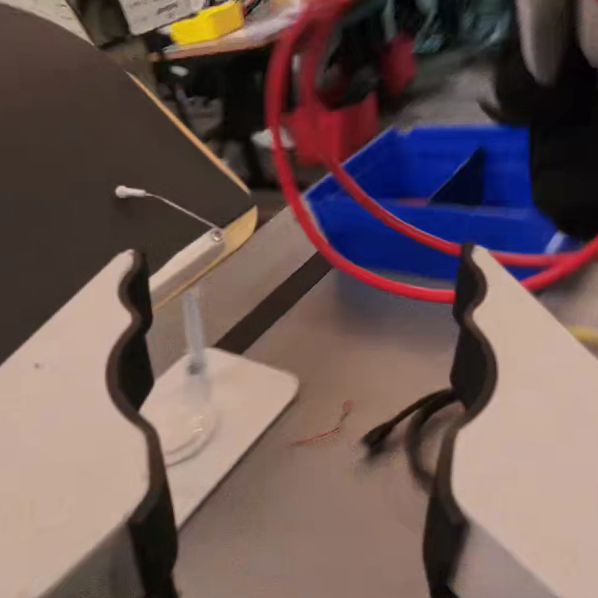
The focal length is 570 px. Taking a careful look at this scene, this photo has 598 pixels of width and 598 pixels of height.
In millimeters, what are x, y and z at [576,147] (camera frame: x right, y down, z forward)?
(114, -63, 237)

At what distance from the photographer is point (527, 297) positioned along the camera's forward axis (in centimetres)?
11.0

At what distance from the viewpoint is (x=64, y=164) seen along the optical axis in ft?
1.596

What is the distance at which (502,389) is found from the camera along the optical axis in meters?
0.088

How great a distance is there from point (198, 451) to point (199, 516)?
0.068m

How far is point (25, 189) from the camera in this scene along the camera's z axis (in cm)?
46.4

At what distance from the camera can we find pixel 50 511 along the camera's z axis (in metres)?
0.070

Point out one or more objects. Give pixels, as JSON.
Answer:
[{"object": "black cable", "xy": [433, 405]}, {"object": "blue bin", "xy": [404, 209]}, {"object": "red ethernet cord", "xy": [470, 105]}]

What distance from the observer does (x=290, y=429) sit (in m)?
0.525

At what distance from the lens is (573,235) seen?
0.851ft

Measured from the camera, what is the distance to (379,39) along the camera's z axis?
139.77 inches

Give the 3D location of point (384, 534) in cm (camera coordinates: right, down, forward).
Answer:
(6.2, 17.1, 41.4)
